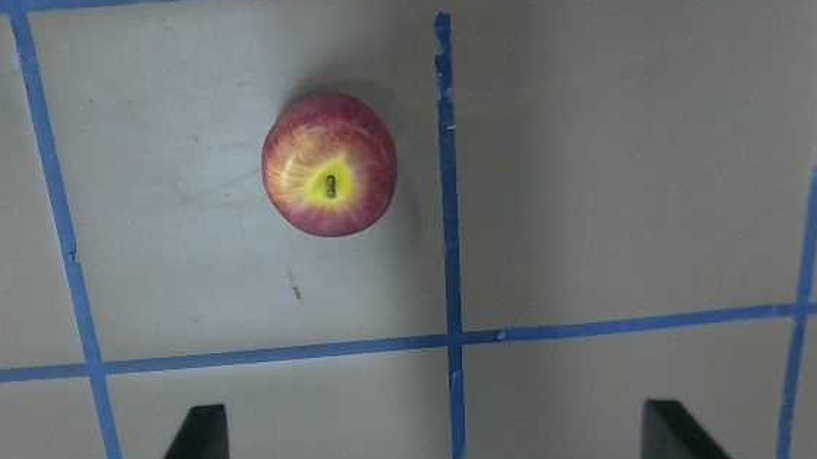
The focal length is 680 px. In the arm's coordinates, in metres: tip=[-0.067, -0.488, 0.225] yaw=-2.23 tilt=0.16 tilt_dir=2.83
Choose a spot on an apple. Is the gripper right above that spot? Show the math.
Apple: at (330, 156)
Where the gripper would land: (381, 181)
Offset right in the picture: about -0.027 m
Offset up in the picture: about 0.015 m
Picture right, in the arm's axes = (cos(yaw), sin(yaw)) = (cos(-2.23), sin(-2.23)) = (-0.612, -0.790)
Picture up, in the arm's axes = (-sin(yaw), cos(yaw)) = (0.790, -0.612)
Move = offset right * picture right + offset up * picture up = -0.027 * (-0.612, -0.790) + 0.015 * (0.790, -0.612) = (0.028, 0.012) m
New position = tip + move = (-0.067, -0.488) + (0.028, 0.012) = (-0.039, -0.476) m
Length of the move = sqrt(0.028^2 + 0.012^2) = 0.030 m
Lined up (within 0.02 m)? 0.030 >= 0.02, so no
